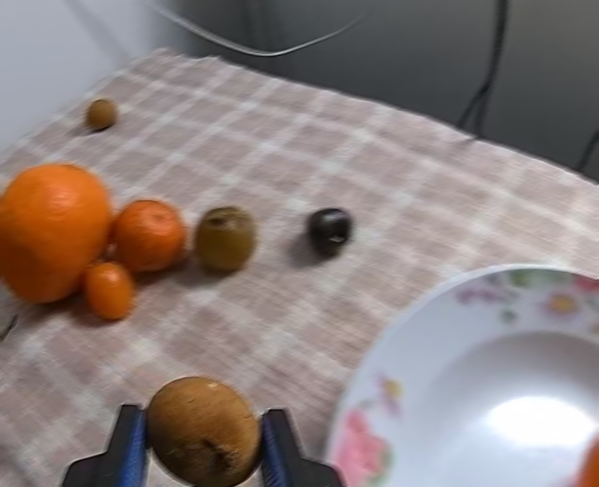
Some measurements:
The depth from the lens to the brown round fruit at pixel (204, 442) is 4.0 inches.
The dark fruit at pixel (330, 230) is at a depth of 9.5 inches.
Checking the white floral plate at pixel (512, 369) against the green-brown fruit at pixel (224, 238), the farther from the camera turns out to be the green-brown fruit.
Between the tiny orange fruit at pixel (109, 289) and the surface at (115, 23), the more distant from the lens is the surface at (115, 23).
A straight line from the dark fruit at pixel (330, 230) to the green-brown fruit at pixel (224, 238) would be 2.0 inches long.
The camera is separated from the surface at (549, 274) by 7.6 inches.
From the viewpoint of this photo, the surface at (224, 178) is 11.9 inches away.
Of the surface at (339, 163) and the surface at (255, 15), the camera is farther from the surface at (255, 15).
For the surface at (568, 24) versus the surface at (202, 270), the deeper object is the surface at (568, 24).
